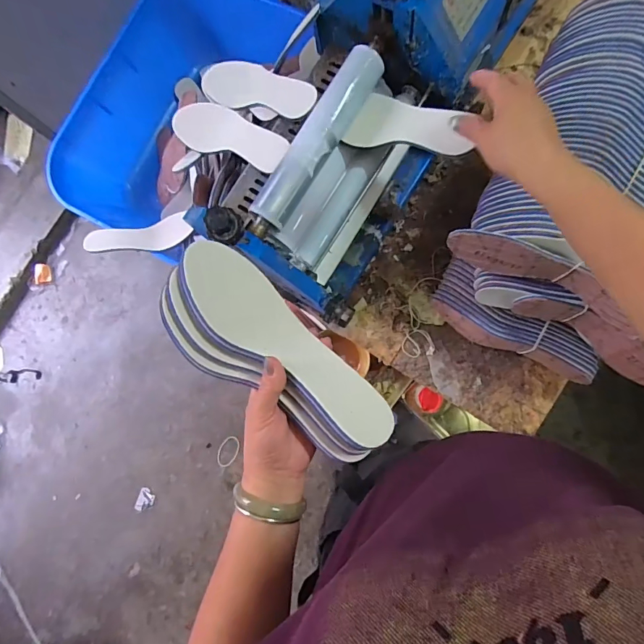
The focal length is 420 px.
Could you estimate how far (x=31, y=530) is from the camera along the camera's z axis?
145.0 centimetres

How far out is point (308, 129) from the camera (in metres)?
0.539

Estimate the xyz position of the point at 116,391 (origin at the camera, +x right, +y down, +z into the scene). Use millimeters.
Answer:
(-721, 244, 1463)

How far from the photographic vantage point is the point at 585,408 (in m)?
1.226

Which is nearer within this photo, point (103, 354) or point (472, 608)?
point (472, 608)

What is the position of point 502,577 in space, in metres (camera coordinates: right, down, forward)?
(0.081, 0.114, 0.187)

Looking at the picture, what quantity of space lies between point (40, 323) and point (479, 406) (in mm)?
1553

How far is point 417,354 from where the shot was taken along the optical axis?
67.0cm

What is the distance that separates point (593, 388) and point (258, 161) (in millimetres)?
1148

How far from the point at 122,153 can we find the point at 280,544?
990 mm

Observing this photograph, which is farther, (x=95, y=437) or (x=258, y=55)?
(x=95, y=437)

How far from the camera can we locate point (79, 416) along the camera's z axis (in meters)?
1.474

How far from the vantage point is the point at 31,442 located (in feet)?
4.820

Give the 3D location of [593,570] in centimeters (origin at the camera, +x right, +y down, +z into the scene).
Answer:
(10.9, 10.0, 16.7)

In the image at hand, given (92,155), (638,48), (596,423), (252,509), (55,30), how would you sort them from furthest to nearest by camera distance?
1. (596,423)
2. (55,30)
3. (92,155)
4. (638,48)
5. (252,509)

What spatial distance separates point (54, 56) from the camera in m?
1.094

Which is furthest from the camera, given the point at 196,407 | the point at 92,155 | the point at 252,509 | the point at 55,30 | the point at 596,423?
the point at 196,407

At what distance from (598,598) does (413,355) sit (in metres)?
0.516

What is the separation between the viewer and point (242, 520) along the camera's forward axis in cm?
37.7

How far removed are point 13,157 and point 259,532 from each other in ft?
6.328

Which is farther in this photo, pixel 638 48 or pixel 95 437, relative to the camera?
pixel 95 437

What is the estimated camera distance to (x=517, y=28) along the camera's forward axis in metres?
0.702

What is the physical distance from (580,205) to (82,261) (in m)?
1.633
